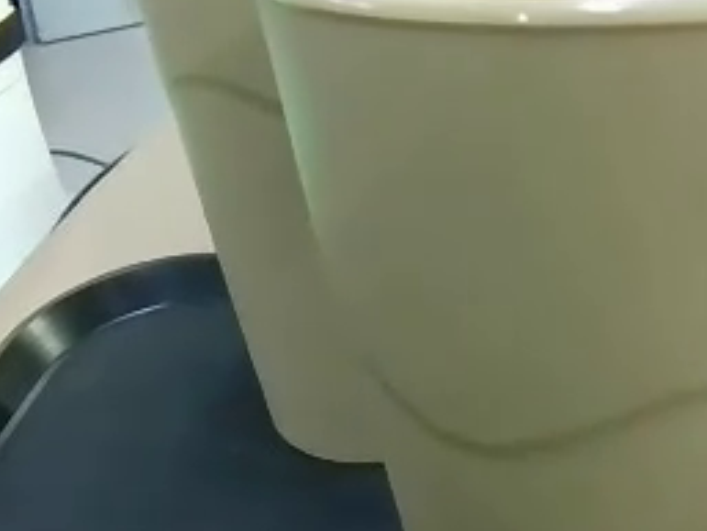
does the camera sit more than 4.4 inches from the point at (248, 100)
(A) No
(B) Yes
(B)
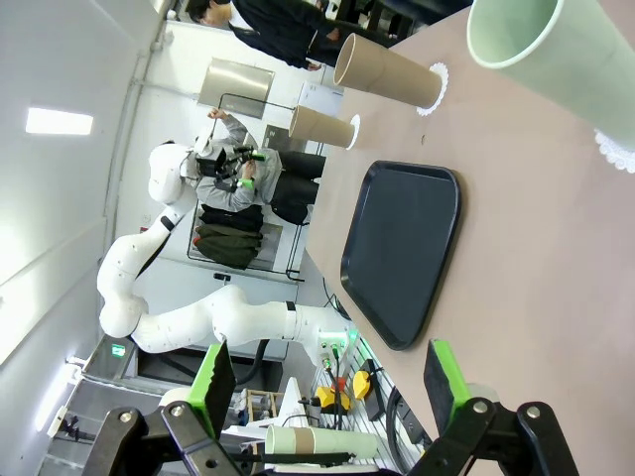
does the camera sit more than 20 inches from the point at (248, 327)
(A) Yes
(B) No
(A)
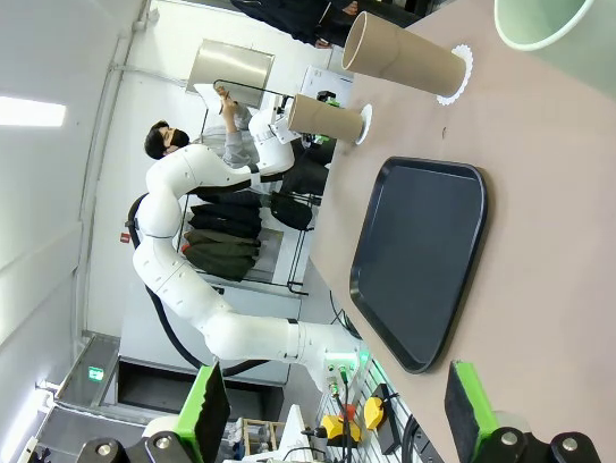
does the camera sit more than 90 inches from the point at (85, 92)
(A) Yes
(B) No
(A)
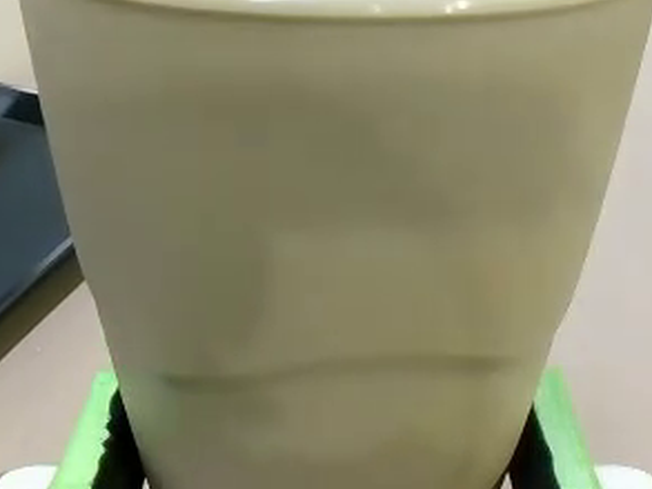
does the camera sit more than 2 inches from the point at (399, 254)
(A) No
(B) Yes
(B)
